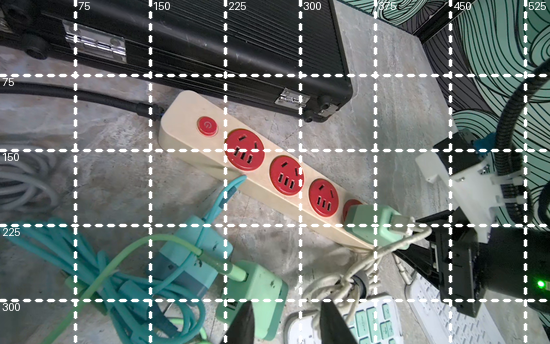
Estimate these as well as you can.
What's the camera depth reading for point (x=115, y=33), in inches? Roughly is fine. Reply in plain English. That's 6 inches.
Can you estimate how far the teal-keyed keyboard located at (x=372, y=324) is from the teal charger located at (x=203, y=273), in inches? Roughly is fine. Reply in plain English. It's about 8 inches.
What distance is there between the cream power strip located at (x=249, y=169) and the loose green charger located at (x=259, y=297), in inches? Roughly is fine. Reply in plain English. roughly 4 inches
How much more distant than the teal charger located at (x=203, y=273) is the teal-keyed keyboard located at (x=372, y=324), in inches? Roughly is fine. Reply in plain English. The gap is 3 inches.
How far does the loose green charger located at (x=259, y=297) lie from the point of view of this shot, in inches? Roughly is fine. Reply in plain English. It's about 6 inches away.
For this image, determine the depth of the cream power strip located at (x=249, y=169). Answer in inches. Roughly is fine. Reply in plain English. The depth is 8 inches.
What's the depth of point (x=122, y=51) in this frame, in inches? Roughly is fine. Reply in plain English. Around 7 inches.
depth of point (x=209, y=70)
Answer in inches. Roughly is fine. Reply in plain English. That's 8 inches.
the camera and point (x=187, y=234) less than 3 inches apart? Nope
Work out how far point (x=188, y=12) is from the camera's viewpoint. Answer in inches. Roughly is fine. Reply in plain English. Looks like 7 inches.
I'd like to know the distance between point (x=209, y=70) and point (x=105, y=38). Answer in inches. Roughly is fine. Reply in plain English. They're about 3 inches apart.
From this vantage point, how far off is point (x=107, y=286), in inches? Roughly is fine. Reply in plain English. Maybe 5 inches.
